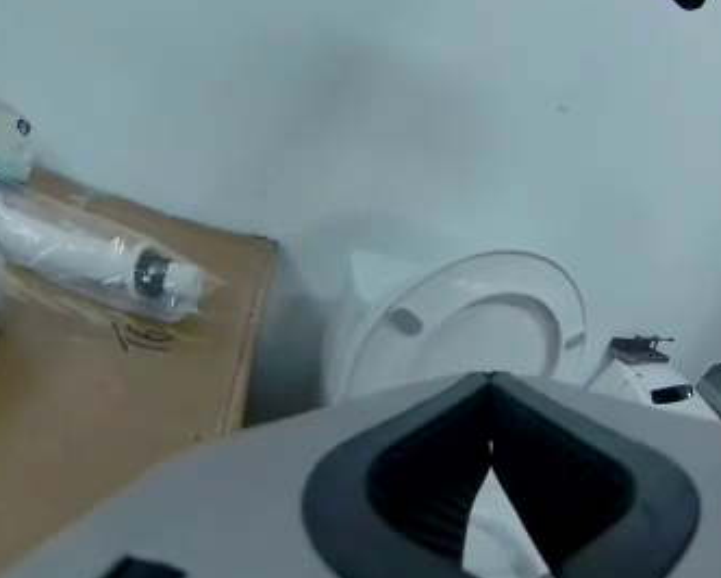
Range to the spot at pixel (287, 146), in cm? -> 45.9 cm
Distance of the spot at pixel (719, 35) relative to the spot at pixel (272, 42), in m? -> 1.048 m
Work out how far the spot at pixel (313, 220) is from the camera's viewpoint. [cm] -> 52.3 cm
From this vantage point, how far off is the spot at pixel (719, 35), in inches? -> 12.8 in
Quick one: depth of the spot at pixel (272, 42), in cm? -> 38.0 cm
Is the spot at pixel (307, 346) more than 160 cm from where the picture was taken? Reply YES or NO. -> NO
